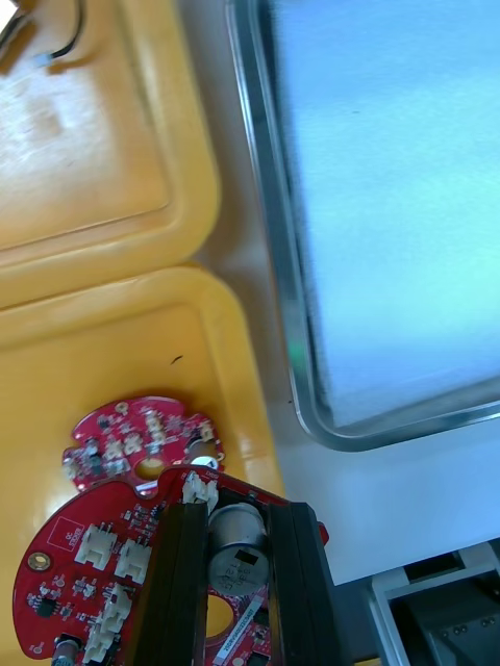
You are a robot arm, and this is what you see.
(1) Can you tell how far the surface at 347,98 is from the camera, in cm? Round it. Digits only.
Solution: 20
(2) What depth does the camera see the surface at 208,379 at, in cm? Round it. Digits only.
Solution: 24
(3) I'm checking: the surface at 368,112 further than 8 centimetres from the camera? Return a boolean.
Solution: true
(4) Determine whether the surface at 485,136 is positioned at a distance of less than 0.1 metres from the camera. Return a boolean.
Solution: false
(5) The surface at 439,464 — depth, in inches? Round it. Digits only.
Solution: 11
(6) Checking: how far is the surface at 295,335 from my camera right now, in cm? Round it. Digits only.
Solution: 22
